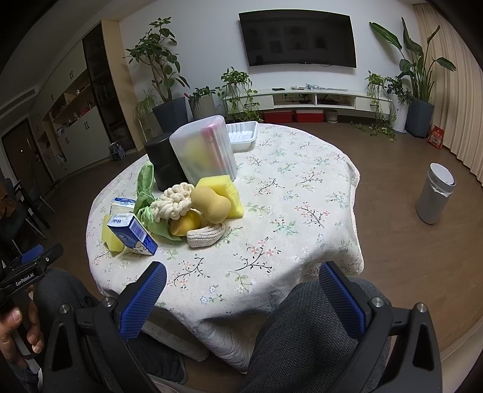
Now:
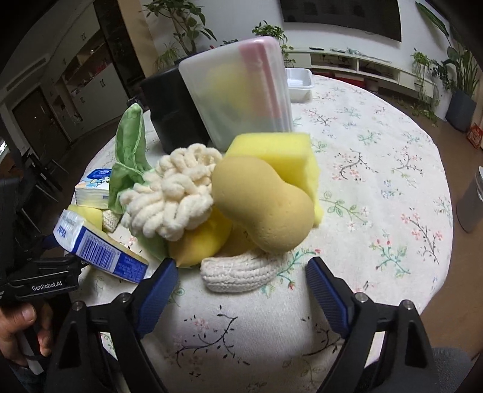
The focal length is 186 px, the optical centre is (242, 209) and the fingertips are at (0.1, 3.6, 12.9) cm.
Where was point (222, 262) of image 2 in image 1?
[196, 230]
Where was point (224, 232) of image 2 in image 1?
[197, 219]
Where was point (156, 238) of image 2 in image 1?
[168, 219]
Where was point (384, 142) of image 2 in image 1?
[296, 168]
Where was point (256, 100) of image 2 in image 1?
[210, 158]
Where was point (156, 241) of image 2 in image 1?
[166, 223]
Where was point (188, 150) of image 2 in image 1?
[180, 185]
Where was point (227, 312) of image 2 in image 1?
[199, 256]
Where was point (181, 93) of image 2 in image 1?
[171, 155]
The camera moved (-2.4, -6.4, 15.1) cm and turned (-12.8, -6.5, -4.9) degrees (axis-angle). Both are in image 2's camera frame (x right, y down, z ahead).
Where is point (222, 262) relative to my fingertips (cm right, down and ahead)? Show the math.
In image 1: (196, 230)
Lens distortion: small
With the camera's turn undone = (196, 230) rotated by (12.8, 6.5, 4.9) degrees = (218, 185)
Disparity in y = 185 - 262 = -77 px
Pixels from centre = 185 - 209 = -24 px
Depth = (focal length × move down - pixels from centre × move ahead) / disparity = (186 × (-6.4) - (-24) × 15.1) / (-77) = (-1190.4 - (-362.4)) / (-77) = -828 / (-77) = 10.8 cm
Right of the camera = (x - centre x) × depth / focal length = (222 - 242) × 10.8 / 186 = -1.2 cm
Down from the camera = (y - centre y) × depth / focal length = (262 - 209) × 10.8 / 186 = 3.1 cm
From the fingertips = (right, down, depth) - fingertips = (-1.2, 3.1, 10.8) - (0.1, 3.6, 12.9) = (-1.3, -0.5, -2.1) cm
If I closed now, would that point be between the fingertips? yes
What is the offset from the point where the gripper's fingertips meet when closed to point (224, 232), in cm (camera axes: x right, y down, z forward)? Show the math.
In image 1: (197, 219)
Lens distortion: small
With the camera's turn undone = (197, 219) rotated by (12.8, 6.5, 4.9) degrees = (219, 174)
Disparity in y = 174 - 232 = -58 px
Pixels from centre = 174 - 209 = -35 px
Depth = (focal length × move down - pixels from centre × move ahead) / disparity = (186 × (-6.4) - (-35) × 15.1) / (-58) = (-1190.4 - (-528.5)) / (-58) = -661.9 / (-58) = 11.4 cm
Right of the camera = (x - centre x) × depth / focal length = (224 - 242) × 11.4 / 186 = -1.1 cm
Down from the camera = (y - centre y) × depth / focal length = (232 - 209) × 11.4 / 186 = 1.4 cm
From the fingertips = (right, down, depth) - fingertips = (-1.1, 1.4, 11.4) - (0.1, 3.6, 12.9) = (-1.2, -2.2, -1.5) cm
If I closed now, would that point be between the fingertips? no
